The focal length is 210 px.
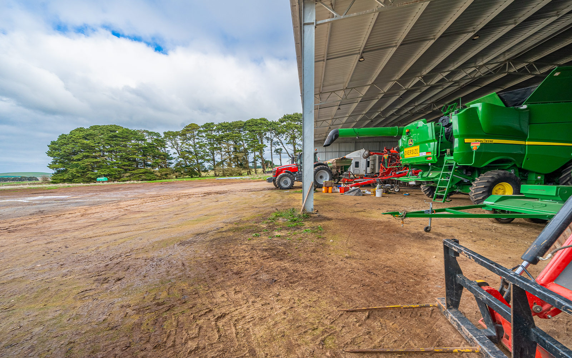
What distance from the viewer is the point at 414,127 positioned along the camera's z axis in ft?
24.9

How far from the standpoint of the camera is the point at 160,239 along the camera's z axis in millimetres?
4098

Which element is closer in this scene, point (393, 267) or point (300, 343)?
point (300, 343)

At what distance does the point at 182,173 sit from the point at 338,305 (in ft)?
112

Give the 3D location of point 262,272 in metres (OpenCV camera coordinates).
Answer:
(-0.31, 1.22, 2.70)

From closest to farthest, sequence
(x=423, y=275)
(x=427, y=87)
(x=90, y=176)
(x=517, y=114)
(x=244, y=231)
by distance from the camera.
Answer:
(x=423, y=275) < (x=244, y=231) < (x=517, y=114) < (x=427, y=87) < (x=90, y=176)

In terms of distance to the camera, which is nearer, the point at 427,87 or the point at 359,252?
the point at 359,252

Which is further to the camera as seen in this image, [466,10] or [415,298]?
[466,10]

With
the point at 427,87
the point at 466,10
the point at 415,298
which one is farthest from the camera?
the point at 427,87

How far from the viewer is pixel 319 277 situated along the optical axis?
100.0 inches

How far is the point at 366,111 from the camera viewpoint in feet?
54.3

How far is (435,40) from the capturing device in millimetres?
7809

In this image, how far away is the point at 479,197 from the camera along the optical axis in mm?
5223

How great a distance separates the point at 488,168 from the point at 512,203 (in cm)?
377

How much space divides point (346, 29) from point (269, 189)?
8.85m

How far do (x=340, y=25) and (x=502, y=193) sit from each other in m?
6.93

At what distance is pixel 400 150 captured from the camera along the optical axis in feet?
28.0

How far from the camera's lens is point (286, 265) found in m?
2.88

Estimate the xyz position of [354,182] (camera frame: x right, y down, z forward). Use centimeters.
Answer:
(384, 19, 1156)

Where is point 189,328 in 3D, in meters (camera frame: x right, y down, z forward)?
(-0.83, 1.28, 1.77)

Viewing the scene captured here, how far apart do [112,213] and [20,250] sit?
11.3 feet

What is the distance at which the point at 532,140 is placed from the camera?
5.38 m

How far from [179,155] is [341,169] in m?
27.8
